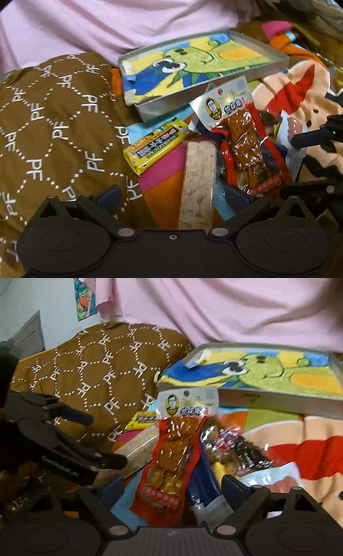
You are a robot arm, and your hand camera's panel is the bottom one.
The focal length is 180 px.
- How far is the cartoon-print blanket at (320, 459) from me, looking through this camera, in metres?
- approximately 0.173 metres
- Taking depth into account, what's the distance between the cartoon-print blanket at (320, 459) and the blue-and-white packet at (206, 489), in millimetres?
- approximately 156 millimetres
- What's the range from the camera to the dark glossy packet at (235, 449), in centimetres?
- approximately 20.9 centimetres
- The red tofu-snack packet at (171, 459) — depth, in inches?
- approximately 8.0 inches
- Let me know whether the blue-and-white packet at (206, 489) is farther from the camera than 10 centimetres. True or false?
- true
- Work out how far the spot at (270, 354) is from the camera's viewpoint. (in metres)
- approximately 0.395 metres
